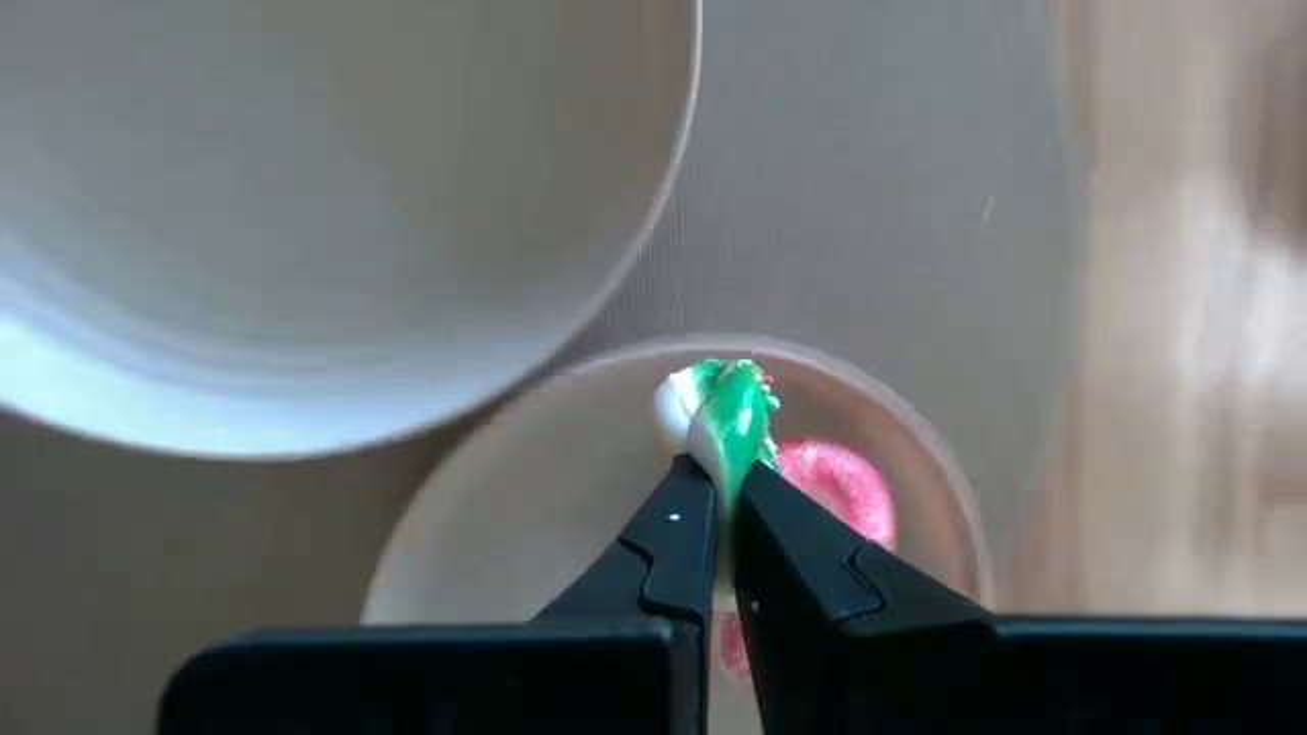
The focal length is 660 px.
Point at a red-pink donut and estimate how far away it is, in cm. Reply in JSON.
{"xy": [838, 491], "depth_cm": 18.3}
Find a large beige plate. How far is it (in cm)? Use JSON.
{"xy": [350, 186], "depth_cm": 15.7}
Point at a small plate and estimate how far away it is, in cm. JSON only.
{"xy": [513, 491], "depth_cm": 17.3}
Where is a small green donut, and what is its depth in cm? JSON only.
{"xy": [719, 415], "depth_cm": 10.3}
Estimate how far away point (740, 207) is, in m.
0.18
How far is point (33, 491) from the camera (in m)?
0.16
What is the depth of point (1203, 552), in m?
0.24
